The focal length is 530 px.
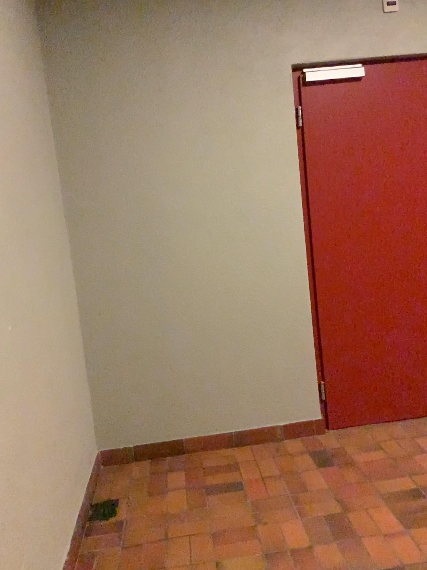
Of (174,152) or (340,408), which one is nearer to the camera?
(174,152)

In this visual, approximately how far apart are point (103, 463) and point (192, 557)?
102 cm

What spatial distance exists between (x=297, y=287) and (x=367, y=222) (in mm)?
580

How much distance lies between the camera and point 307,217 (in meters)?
3.14

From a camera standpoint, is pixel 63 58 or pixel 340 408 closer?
pixel 63 58

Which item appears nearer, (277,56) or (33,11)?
(33,11)

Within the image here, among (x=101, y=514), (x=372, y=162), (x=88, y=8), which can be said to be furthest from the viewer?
(x=372, y=162)

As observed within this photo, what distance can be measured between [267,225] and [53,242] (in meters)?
1.20

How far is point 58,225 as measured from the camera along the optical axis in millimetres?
2799

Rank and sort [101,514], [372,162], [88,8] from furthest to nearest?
[372,162], [88,8], [101,514]

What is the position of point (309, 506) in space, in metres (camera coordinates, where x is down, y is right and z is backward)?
(1.03, 0.45, -2.52)

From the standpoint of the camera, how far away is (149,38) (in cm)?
290

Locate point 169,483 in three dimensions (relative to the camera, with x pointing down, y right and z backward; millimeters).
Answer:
(1048, -233, -2860)

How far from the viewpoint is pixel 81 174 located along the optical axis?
2962 millimetres

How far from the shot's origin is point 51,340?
2333 millimetres

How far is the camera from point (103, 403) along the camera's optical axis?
10.4 feet

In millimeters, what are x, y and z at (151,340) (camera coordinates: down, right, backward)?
(324, -361, -3138)

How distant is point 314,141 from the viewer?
308cm

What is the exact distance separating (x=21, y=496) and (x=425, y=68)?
3.00m

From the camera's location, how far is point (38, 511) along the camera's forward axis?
1.93 m

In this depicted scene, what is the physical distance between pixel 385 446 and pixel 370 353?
555 millimetres

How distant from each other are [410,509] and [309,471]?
1.86 feet

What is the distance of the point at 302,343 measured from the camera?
3.21 meters
